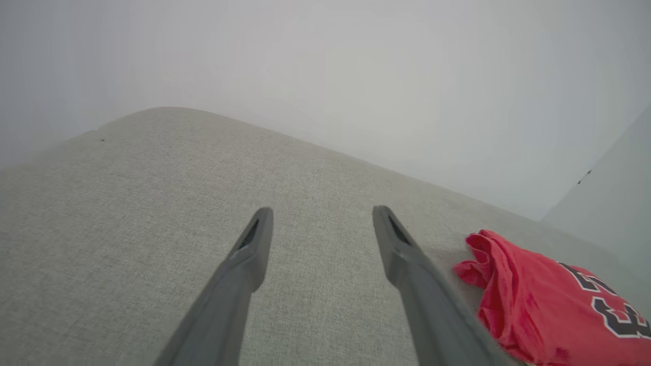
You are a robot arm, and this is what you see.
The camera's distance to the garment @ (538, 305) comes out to 22 cm.
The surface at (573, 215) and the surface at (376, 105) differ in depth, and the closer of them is the surface at (376, 105).
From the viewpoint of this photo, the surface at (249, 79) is 58 cm away.
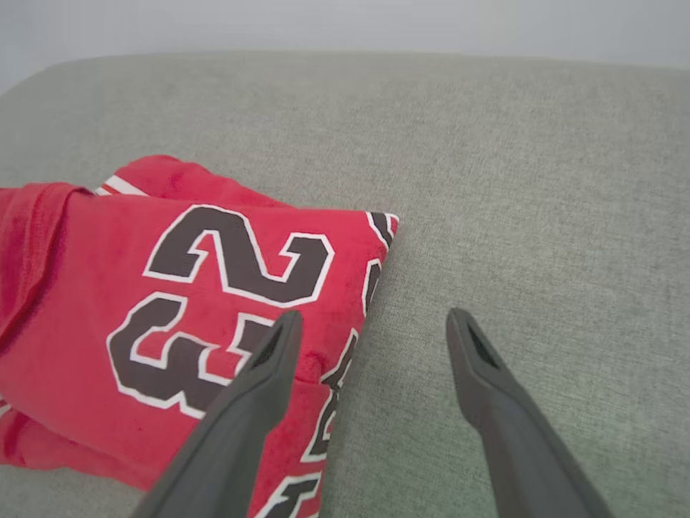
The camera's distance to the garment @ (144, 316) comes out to 15 cm.
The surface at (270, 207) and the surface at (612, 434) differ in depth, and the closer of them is the surface at (612, 434).
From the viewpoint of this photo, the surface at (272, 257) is 15 cm away.
